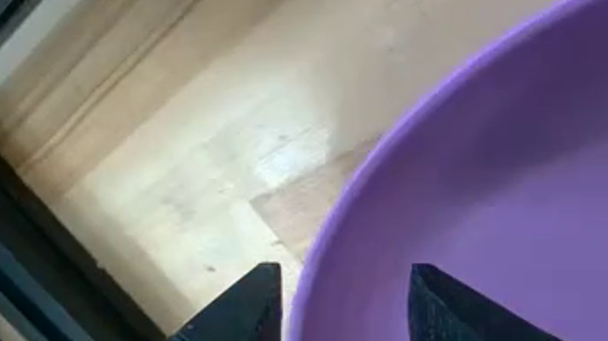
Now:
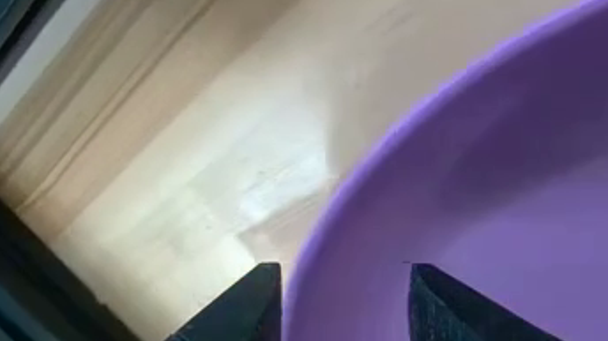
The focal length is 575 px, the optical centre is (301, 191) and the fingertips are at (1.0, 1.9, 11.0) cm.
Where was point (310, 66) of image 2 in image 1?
[335, 33]
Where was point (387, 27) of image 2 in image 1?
out of view
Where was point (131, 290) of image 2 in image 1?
[134, 256]
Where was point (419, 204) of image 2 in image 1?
[428, 188]
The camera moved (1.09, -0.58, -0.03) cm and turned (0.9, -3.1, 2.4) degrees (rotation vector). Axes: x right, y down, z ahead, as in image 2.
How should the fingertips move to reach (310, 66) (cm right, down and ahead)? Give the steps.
Match in image 1: (335, 33)
Lens distortion: small
Corrected for the turn = (335, 33) rotated by (-0.9, 3.1, -2.4) degrees = (360, 40)
Shift in x = 360 - 310 = 50 px
Pixels from centre = 360 - 301 = 59 px
Depth = (focal length * move right - pixels from centre * move ahead) / shift = (575 * 1.09 - 59 * (-0.03)) / 50 = (626.75 - (-1.77)) / 50 = 628.52 / 50 = 12.6 cm
Right of the camera = (x - centre x) * depth / focal length = (310 - 301) * 12.6 / 575 = 0.2 cm
Down from the camera = (y - centre y) * depth / focal length = (66 - 191) * 12.6 / 575 = -2.7 cm
Offset = (right, down, depth) - fingertips = (0.2, -2.7, 12.6) - (1.0, 1.9, 11.0) = (-0.8, -4.6, 1.6) cm
Is that point where the fingertips would close? no
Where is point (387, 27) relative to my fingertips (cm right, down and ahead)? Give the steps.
Match in image 1: out of view, so can't triangulate
Depth ~ 11.4 cm
Right of the camera = (x - centre x) * depth / focal length = (387 - 301) * 11.4 / 575 = 1.7 cm
Down from the camera = (y - centre y) * depth / focal length = (27 - 191) * 11.4 / 575 = -3.3 cm
Offset = (right, down, depth) - fingertips = (1.7, -3.3, 11.4) - (1.0, 1.9, 11.0) = (0.7, -5.2, 0.4) cm
Is that point where the fingertips would close? no
